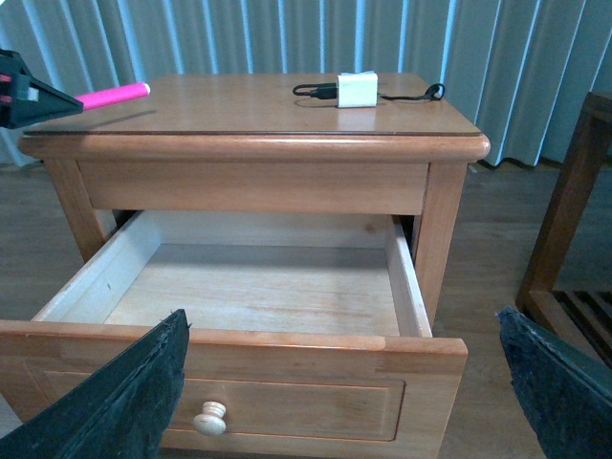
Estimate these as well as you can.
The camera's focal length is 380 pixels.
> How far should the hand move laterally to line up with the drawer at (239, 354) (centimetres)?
left: 5.4 cm
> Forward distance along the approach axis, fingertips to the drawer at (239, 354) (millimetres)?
109 mm
